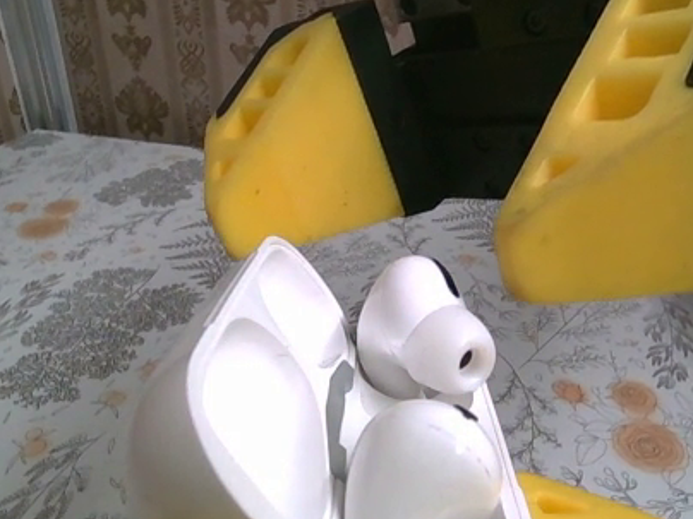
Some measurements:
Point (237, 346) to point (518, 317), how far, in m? 0.414 meters
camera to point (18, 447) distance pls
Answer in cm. 36.3 centimeters
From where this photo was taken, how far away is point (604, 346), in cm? 43.1 centimeters
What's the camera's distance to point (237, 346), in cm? 7.0 centimeters
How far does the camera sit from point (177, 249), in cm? 55.3 centimeters
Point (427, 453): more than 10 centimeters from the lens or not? nope
